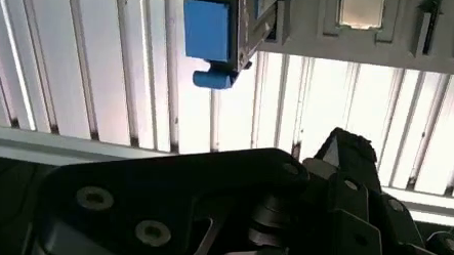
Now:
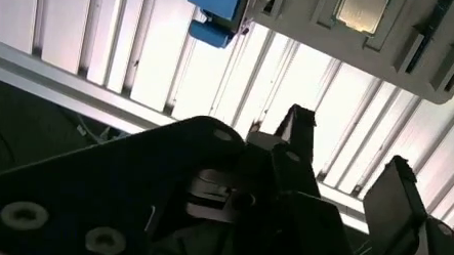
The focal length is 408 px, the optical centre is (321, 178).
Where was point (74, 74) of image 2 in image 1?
[128, 145]
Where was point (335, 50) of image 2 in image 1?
[349, 55]
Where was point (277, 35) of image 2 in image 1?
[291, 57]
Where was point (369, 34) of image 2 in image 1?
[376, 28]
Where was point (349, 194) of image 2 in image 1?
[405, 188]
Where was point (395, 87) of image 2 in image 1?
[418, 71]
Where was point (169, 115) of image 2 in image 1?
hidden
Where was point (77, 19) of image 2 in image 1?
[118, 99]
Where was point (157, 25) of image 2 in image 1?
[184, 82]
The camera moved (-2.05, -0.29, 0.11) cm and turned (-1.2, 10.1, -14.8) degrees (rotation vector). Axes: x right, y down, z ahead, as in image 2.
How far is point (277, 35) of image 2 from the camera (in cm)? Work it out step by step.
Match in image 1: (291, 57)
Lens distortion: small
Without the rotation = (291, 57) rotated by (1.2, -10.1, 14.8) degrees = (252, 32)
Shift in x = 252 - 277 = -25 px
Pixels from centre = 252 - 321 = -69 px
Depth = (focal length × move right - pixels from centre × move ahead) / shift = (408 × (-2.05) - (-69) × 0.11) / (-25) = (-836.4 - (-7.59)) / (-25) = -828.81 / (-25) = 33.2 cm
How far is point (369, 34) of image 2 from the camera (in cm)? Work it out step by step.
Match in image 1: (376, 28)
Lens distortion: small
Without the rotation = (376, 28) rotated by (1.2, -10.1, 14.8) degrees = (342, 31)
Shift in x = 342 - 369 = -27 px
Pixels from centre = 342 - 321 = 21 px
Depth = (focal length × move right - pixels from centre × move ahead) / shift = (408 × (-2.05) - 21 × 0.11) / (-27) = (-836.4 - 2.31) / (-27) = -838.71 / (-27) = 31.1 cm
